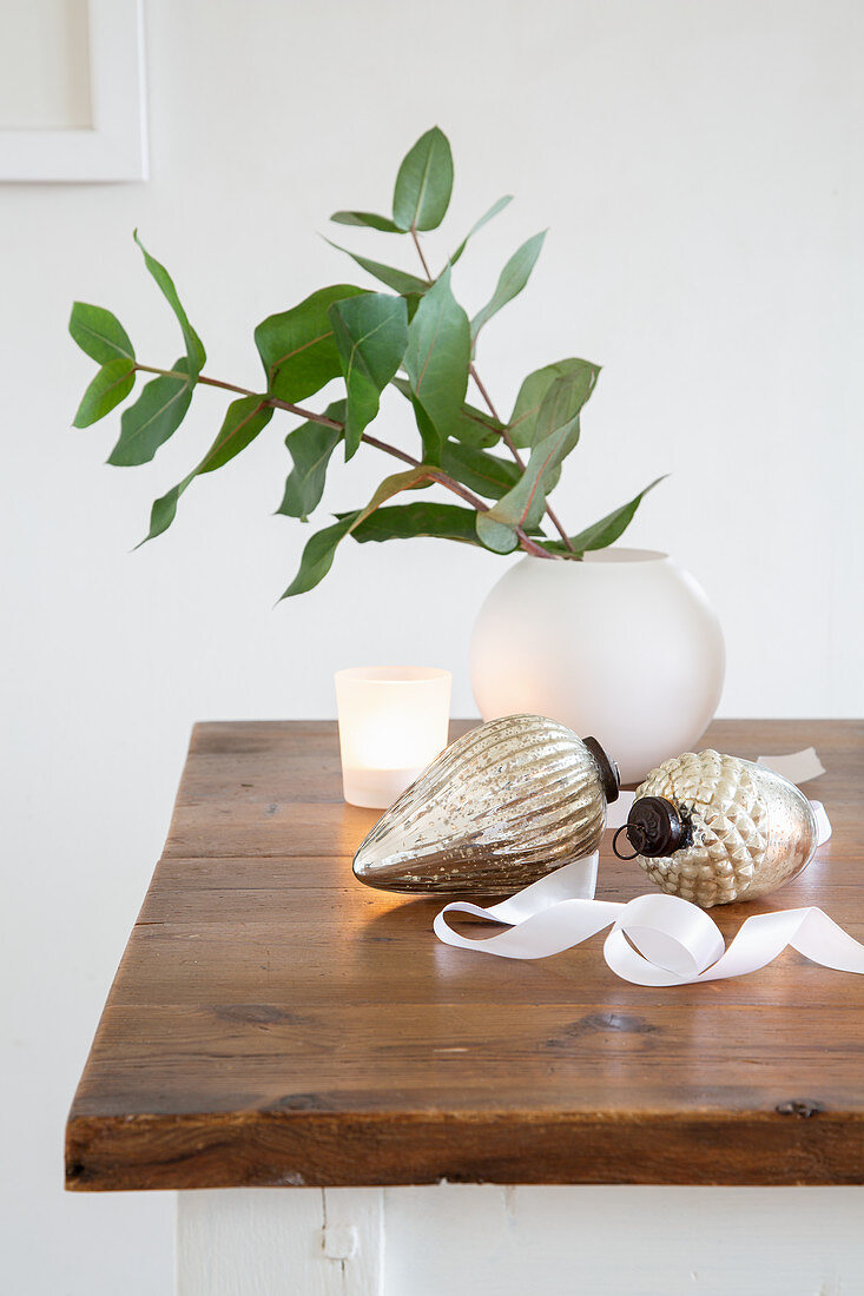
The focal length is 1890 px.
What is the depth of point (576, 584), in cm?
120.5
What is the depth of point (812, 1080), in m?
0.843
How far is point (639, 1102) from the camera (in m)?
0.824
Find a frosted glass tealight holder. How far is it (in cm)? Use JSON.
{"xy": [389, 728], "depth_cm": 120.0}
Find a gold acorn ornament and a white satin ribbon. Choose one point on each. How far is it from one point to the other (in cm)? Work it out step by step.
Gold acorn ornament: pixel (494, 812), depth ~ 100.0 cm
White satin ribbon: pixel (648, 930), depth ~ 95.9 cm
Difference across the image ~ 9.5 cm
Depth difference = 100.0 - 95.9 = 4.1 cm
Distance = sqrt(difference across the image**2 + depth difference**2) = sqrt(9.5**2 + 4.1**2) = 10.3 cm
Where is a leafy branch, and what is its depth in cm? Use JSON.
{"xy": [364, 371], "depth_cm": 106.6}
